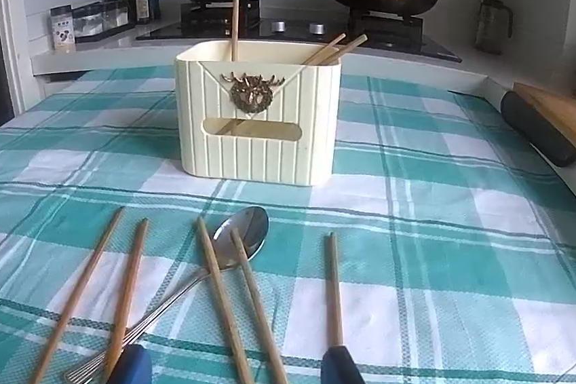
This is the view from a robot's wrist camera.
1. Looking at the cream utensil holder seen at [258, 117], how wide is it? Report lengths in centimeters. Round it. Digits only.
16
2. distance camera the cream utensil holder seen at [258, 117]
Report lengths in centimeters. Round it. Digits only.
39
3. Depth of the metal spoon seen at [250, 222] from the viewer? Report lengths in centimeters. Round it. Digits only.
33
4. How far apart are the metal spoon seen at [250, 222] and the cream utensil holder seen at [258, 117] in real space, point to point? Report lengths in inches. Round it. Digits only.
5
